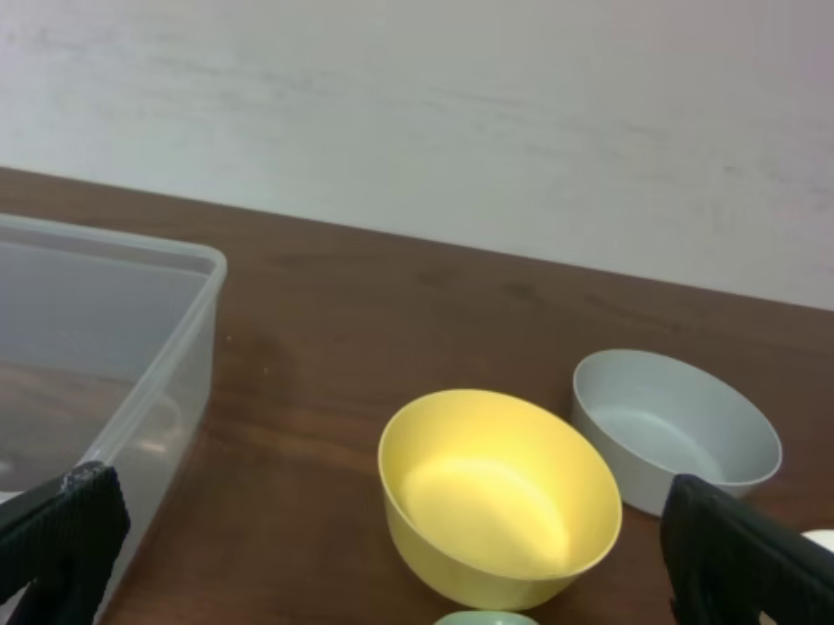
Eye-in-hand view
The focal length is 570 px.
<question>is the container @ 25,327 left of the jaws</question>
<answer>yes</answer>
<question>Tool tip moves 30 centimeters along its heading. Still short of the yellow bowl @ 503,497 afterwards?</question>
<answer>no</answer>
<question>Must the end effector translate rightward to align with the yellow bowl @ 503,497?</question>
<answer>yes</answer>
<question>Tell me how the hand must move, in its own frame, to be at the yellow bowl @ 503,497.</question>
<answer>Shift 6.6 centimeters to the right, 15.6 centimeters down and 17.3 centimeters forward.</answer>
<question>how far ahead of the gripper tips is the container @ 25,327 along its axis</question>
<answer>I'd say 23.3 centimeters.</answer>
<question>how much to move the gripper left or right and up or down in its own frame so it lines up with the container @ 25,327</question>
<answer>The sideways and vertical offset from the gripper's axis to the container @ 25,327 is 22.0 centimeters to the left and 8.0 centimeters down.</answer>
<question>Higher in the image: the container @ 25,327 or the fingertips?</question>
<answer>In the image, the container @ 25,327 appears higher than the fingertips.</answer>
